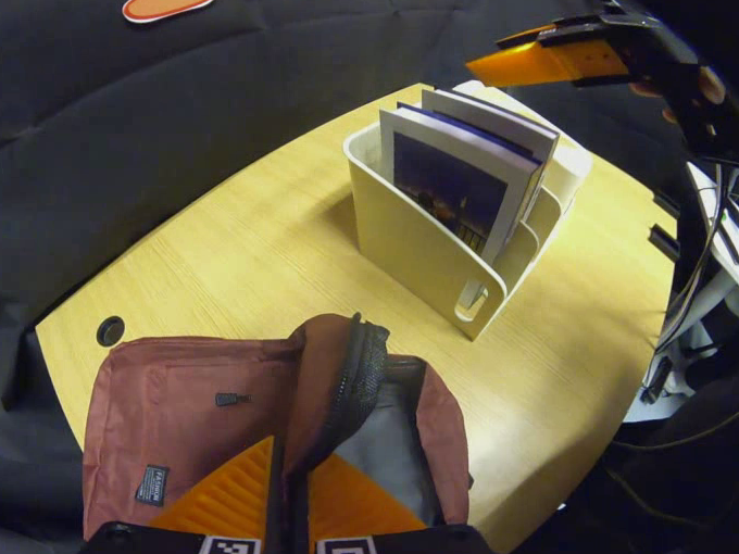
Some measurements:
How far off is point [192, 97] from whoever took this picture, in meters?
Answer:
0.391 meters
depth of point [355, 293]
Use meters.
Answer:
0.479 meters
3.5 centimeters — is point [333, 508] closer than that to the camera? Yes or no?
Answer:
no
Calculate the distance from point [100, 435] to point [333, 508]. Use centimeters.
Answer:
34.5 centimeters
